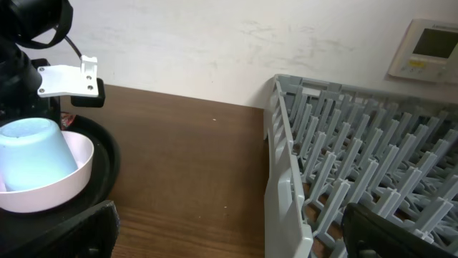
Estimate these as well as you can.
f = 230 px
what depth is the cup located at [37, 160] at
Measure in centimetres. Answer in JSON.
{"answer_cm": 25.9}
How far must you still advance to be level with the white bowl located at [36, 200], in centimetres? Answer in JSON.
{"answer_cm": 13.1}
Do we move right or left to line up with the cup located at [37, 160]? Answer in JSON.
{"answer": "left"}
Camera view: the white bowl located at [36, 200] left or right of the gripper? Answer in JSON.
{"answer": "left"}
